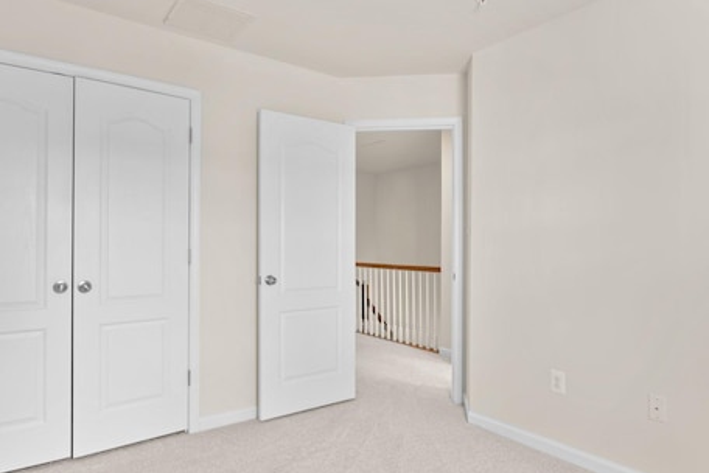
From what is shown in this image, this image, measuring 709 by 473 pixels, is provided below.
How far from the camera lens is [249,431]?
9.82 feet

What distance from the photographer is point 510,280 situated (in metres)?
2.94

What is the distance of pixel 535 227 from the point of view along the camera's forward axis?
279 cm

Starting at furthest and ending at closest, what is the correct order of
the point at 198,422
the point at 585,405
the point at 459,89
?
the point at 459,89 → the point at 198,422 → the point at 585,405

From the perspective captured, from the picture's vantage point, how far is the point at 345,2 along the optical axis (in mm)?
2498

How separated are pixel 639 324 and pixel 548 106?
130cm

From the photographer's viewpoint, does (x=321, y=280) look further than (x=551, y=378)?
Yes

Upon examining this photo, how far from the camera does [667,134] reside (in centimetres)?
219

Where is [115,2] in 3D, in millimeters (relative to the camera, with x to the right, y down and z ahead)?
(-1279, -1257, 2525)

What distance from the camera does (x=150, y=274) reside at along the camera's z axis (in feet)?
9.25

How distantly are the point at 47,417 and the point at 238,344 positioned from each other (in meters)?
1.10

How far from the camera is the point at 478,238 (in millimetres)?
3161

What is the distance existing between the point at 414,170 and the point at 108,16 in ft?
19.1

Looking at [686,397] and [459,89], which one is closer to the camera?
[686,397]

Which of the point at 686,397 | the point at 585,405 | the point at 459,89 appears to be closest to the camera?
the point at 686,397

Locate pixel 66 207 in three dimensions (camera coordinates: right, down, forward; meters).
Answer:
(-1.55, -0.16, 2.54)

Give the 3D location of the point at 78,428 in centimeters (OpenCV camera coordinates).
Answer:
(-150, 104, 258)

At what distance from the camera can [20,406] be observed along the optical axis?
2420mm

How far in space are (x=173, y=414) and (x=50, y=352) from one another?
799mm

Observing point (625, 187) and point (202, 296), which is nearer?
point (625, 187)

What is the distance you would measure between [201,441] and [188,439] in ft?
0.28

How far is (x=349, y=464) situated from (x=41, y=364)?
170 centimetres

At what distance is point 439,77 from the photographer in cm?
357
